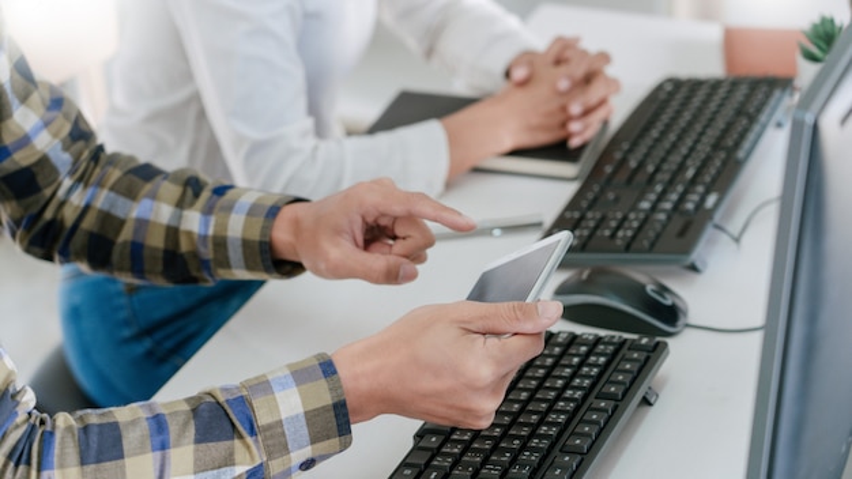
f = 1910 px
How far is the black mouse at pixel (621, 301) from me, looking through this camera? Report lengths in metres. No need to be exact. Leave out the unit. 1.8
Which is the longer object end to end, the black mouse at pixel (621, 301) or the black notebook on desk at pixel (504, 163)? black notebook on desk
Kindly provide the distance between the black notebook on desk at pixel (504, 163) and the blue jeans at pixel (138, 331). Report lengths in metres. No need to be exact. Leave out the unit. 0.4
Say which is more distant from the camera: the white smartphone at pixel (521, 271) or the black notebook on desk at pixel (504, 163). black notebook on desk
